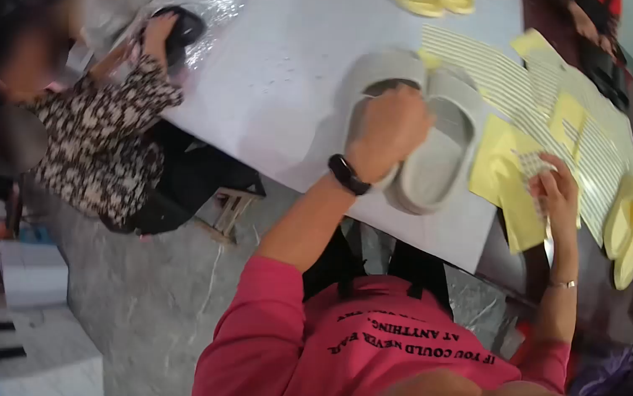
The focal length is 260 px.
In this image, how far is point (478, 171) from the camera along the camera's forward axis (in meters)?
0.34

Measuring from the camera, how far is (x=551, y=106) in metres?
0.34

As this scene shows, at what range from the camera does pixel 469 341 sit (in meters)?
0.23

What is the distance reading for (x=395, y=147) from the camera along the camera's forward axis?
28.7cm

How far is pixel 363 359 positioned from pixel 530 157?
1.365 ft

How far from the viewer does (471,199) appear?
0.33 m

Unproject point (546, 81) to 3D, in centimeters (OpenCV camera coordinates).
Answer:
(49.7, -26.4, 35.2)

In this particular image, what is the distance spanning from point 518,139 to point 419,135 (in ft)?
0.71

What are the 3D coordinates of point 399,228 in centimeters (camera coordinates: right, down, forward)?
(11.5, 4.2, 34.4)

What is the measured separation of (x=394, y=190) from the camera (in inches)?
13.62

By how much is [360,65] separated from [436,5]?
0.26 metres

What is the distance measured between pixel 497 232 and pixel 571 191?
140 millimetres

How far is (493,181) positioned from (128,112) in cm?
60.4

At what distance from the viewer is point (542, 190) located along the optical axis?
0.28 metres

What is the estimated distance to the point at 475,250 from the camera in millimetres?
323

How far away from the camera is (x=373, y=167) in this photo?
0.28 meters

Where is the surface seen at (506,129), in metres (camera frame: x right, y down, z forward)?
(0.321, -0.121, 0.343)
